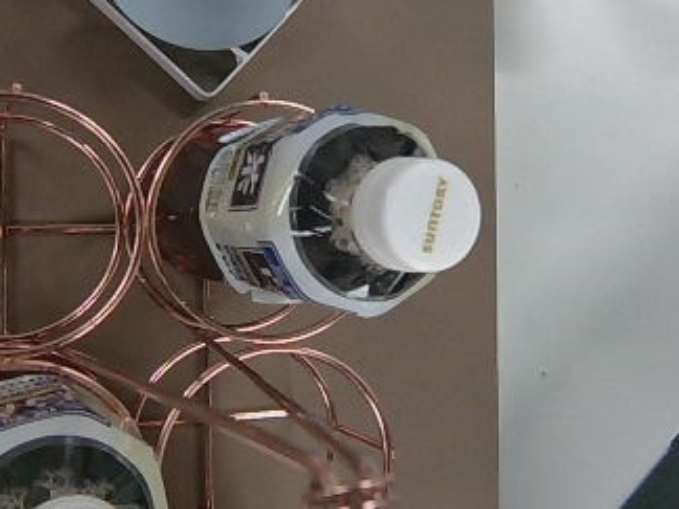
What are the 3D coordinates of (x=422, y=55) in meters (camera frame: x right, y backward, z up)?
(0.042, -0.487, 0.100)

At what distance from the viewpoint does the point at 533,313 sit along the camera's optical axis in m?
0.627

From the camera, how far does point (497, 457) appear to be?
498 millimetres

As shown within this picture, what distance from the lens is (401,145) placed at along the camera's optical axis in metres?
0.286

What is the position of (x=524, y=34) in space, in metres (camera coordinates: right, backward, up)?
(0.120, -0.627, 0.143)

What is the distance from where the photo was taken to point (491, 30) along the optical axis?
1.644 ft

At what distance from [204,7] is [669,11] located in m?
0.433

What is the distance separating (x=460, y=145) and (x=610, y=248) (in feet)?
0.653

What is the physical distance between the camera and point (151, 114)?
44.3cm

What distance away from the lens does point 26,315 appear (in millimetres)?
425

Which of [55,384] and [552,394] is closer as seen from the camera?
[55,384]

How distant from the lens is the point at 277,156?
0.286m

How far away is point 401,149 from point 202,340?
0.633 feet

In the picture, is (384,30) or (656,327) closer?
(384,30)

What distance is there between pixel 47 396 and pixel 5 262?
0.491 feet

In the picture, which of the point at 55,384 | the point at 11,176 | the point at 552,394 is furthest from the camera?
the point at 552,394

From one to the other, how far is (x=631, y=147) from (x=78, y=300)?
1.287ft

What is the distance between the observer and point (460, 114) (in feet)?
1.622

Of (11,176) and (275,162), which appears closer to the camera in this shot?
(275,162)

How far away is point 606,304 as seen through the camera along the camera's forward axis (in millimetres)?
645

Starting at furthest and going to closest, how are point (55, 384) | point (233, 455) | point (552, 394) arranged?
point (552, 394) → point (233, 455) → point (55, 384)

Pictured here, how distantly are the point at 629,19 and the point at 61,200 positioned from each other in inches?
16.18

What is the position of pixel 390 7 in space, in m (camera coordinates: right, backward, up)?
(0.026, -0.482, 0.123)
